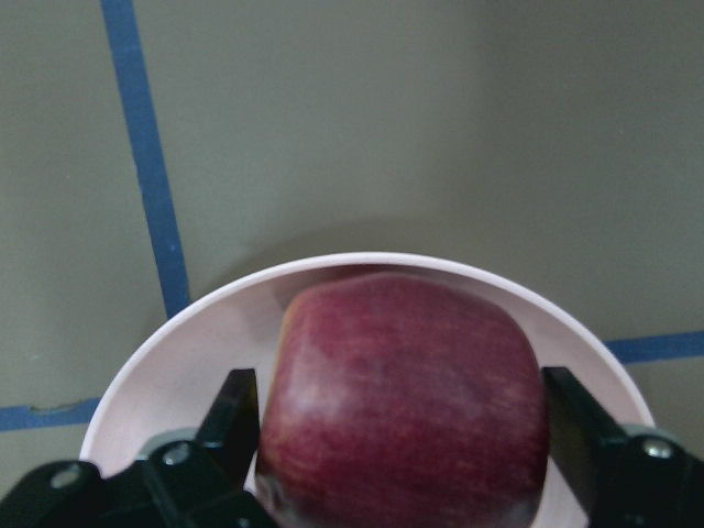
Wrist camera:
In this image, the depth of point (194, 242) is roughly 17.6 cm.
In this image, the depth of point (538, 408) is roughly 11.5 cm.
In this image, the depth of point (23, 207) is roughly 17.2 cm.
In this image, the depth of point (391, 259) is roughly 15.3 cm.
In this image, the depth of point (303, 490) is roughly 10.9 cm.
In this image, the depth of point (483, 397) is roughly 11.0 cm.
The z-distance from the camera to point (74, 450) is 19.6 cm.
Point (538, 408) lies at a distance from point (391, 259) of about 5.9 cm.
